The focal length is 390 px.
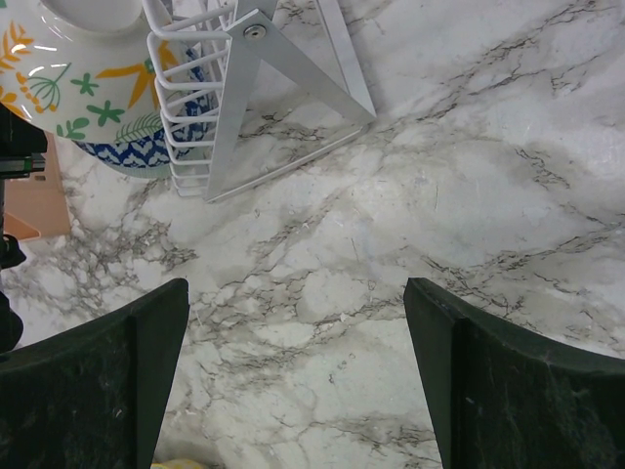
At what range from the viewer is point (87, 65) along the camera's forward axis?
200mm

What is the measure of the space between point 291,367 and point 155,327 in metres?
0.299

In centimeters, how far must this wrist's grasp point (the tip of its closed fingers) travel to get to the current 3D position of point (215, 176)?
18.2

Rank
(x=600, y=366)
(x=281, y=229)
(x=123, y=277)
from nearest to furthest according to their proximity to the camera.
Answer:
(x=600, y=366)
(x=281, y=229)
(x=123, y=277)

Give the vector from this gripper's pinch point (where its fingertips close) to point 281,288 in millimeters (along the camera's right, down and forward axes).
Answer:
(-26, 34, 236)

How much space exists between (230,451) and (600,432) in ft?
1.594

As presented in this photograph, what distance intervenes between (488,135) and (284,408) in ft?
1.072

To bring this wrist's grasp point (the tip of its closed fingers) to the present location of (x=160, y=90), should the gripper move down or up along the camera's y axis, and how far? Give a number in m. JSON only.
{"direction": "up", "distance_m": 0.095}

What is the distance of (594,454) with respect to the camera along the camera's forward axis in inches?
2.23

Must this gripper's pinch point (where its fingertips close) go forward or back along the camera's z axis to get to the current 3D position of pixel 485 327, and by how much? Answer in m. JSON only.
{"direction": "back", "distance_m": 0.057}

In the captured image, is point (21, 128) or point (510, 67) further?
point (510, 67)

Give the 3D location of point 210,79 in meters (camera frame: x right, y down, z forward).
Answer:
(-0.080, -0.121, 0.295)

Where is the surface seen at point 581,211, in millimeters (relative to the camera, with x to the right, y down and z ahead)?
(176, -16, 250)

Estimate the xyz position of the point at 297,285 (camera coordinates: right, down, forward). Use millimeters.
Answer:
(-16, 48, 375)

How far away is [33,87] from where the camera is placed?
205mm

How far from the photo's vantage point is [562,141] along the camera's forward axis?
0.821 ft

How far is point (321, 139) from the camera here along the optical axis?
0.340 meters

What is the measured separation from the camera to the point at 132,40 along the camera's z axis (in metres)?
0.206

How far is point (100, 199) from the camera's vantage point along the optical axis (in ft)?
1.726

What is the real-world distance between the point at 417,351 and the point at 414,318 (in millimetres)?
11

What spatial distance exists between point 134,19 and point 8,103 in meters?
0.088

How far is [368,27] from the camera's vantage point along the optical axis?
30.6 centimetres

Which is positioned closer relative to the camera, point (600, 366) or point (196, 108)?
point (600, 366)

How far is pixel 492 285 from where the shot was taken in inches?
11.20

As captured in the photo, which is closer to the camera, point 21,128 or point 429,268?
point 21,128

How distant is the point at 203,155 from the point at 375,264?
0.166m

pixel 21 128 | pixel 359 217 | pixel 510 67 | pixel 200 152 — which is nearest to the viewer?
pixel 21 128
